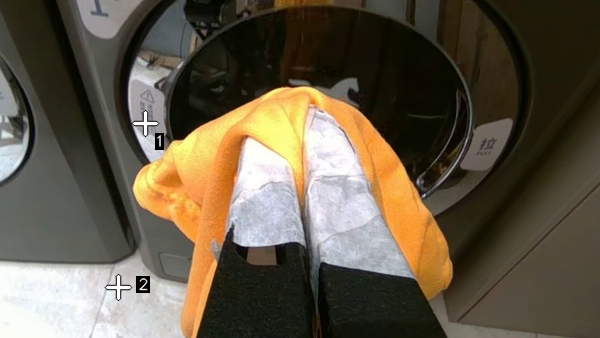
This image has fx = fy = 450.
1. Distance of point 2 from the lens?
Close to 1067 mm.
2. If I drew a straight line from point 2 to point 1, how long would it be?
Estimated: 583 mm.
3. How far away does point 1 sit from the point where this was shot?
Its depth is about 646 mm.
